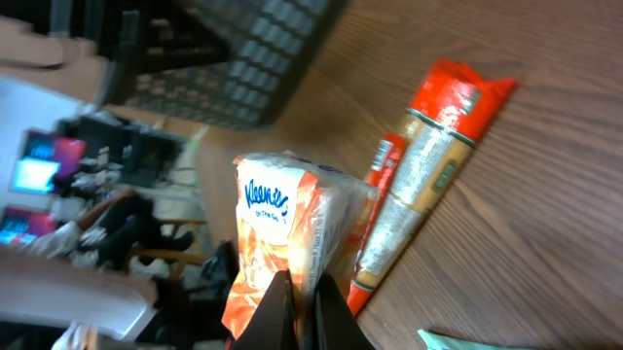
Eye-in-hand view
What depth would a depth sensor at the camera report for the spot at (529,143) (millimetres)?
270
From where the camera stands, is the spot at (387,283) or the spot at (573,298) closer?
spot at (573,298)
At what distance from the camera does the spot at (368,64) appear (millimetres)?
446
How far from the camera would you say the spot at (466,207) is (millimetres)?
296
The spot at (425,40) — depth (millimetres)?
380
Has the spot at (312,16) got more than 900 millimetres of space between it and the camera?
no
